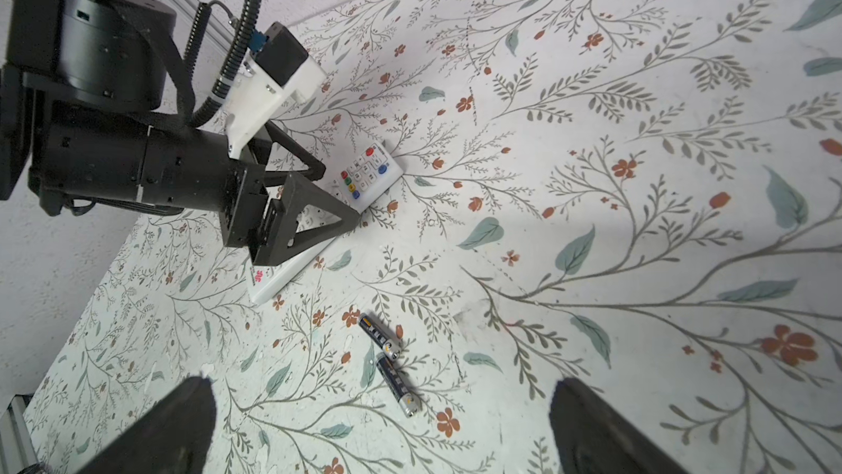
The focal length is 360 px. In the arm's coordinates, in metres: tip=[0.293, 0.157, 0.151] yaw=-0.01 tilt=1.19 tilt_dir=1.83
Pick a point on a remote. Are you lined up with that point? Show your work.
Remote: pixel (361, 179)
Spot straight below the gripper: (526, 438)
Offset right in the image ~ -0.107 m
Offset up in the image ~ 0.207 m
Image right, in the arm's axes = (cos(yaw), sin(yaw)) = (cos(-0.01), sin(-0.01)) = (1.000, -0.010)
Image up, in the arm's axes = (-sin(yaw), cos(yaw)) = (0.010, 1.000)
Move = offset right * image right + offset up * image up = -0.107 * (1.000, -0.010) + 0.207 * (0.010, 1.000) = (-0.105, 0.208) m
Goal = tip + move = (0.293, 0.157) + (-0.105, 0.208) = (0.188, 0.365) m
Distance to move = sqrt((-0.105)**2 + 0.208**2) = 0.233 m
Lined up (within 0.02 m)? 0.233 >= 0.02, so no
